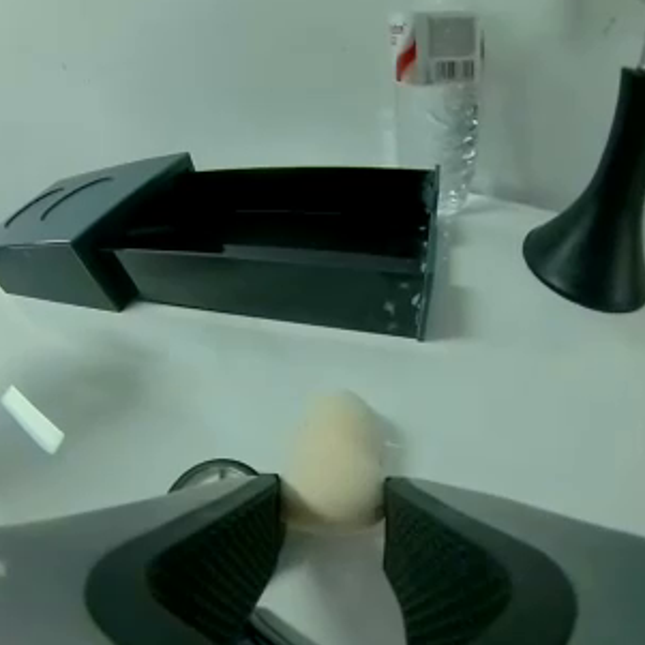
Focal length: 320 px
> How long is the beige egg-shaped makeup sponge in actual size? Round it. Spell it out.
five centimetres
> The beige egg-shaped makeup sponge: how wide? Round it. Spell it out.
four centimetres
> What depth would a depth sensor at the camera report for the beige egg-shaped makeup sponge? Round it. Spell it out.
twelve centimetres
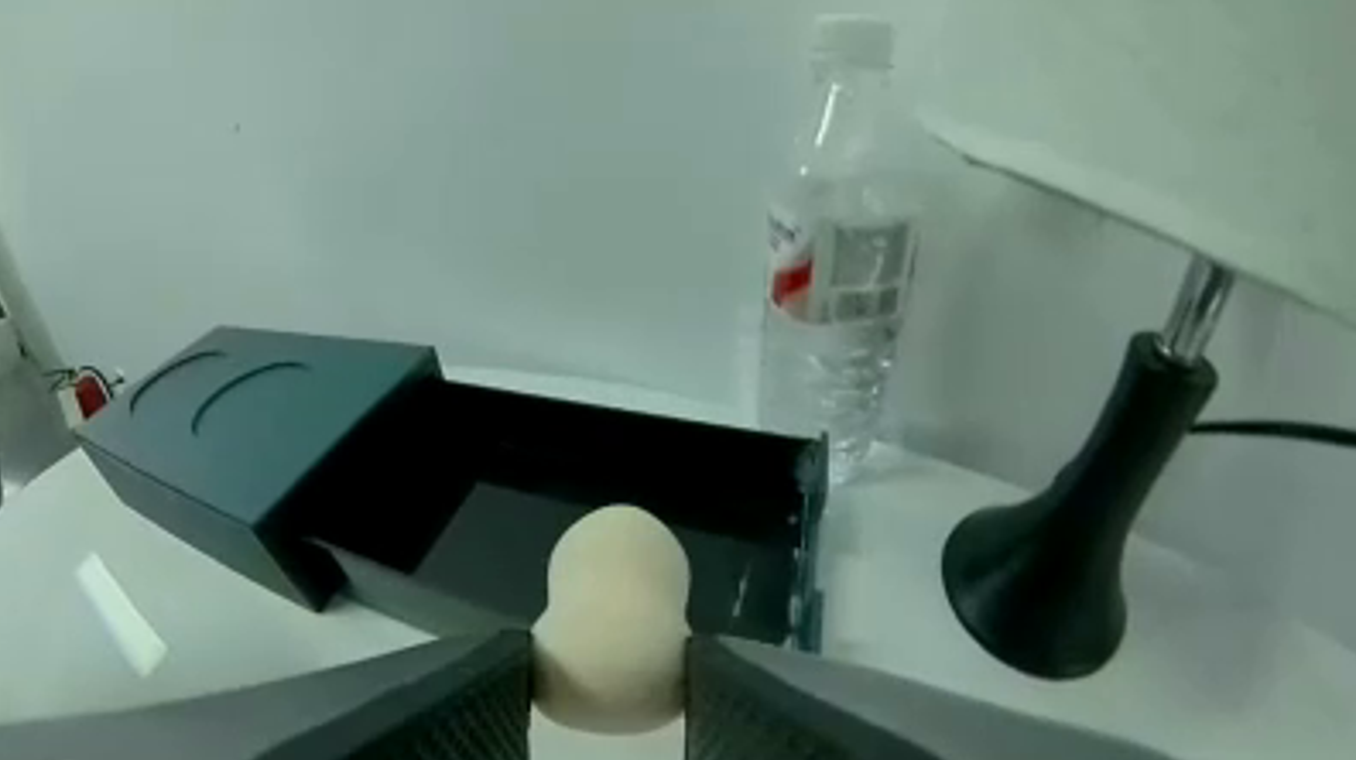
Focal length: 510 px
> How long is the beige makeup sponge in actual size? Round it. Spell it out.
six centimetres
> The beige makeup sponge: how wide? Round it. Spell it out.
three centimetres
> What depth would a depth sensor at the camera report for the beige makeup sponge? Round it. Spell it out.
twelve centimetres
